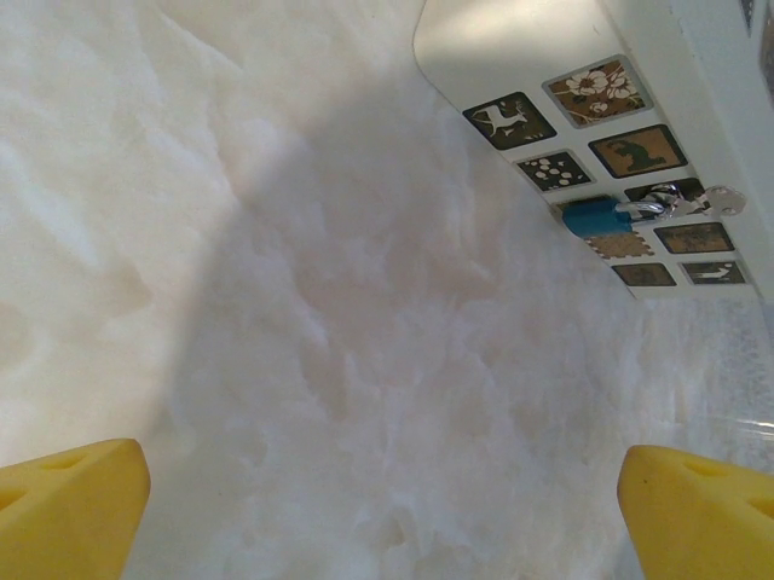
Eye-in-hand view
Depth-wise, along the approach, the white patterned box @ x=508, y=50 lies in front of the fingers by 4.3 inches.
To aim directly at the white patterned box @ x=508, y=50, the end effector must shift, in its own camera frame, up.
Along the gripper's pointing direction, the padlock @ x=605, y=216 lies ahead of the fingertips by 5.7 inches.
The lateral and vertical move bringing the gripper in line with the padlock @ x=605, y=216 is 4.1 inches to the right and 0.3 inches up.
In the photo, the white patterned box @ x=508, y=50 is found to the right of the gripper.
